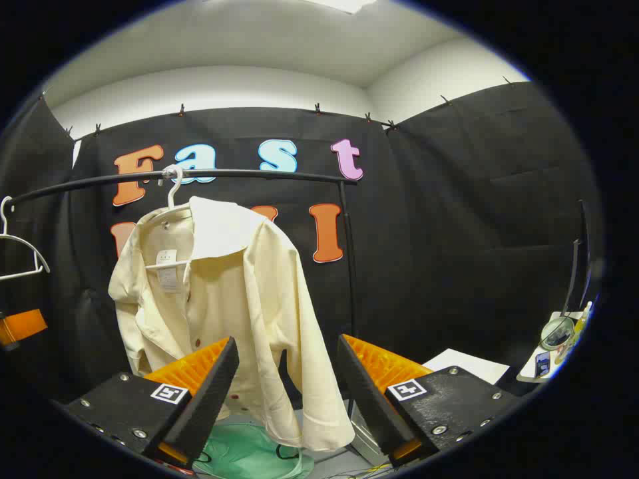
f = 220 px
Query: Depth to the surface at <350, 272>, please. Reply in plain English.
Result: The distance between the lens and the surface at <350, 272> is 53.1 centimetres.
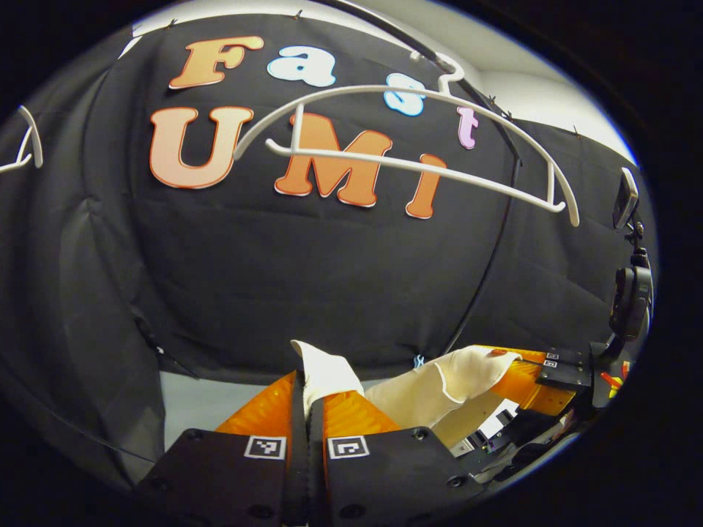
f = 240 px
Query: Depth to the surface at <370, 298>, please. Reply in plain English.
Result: The distance between the lens and the surface at <370, 298> is 93.2 centimetres.
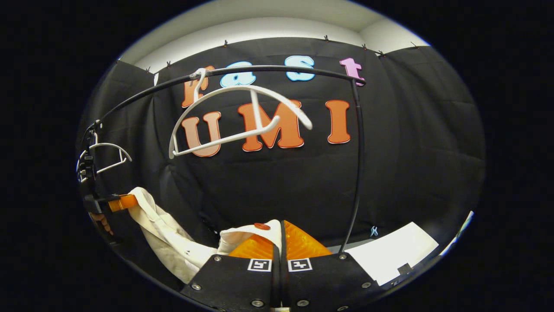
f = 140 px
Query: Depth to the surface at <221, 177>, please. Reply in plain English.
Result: The distance between the lens and the surface at <221, 177> is 92.6 centimetres.
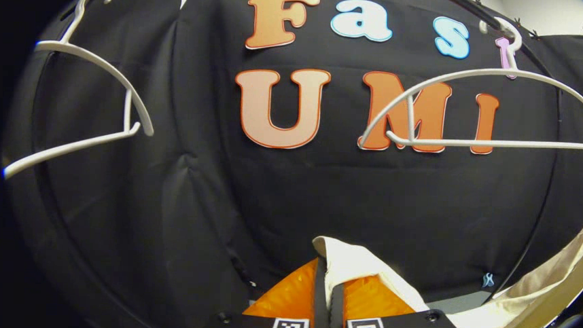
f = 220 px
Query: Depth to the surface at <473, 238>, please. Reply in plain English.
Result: The distance between the lens and the surface at <473, 238> is 68.9 centimetres.
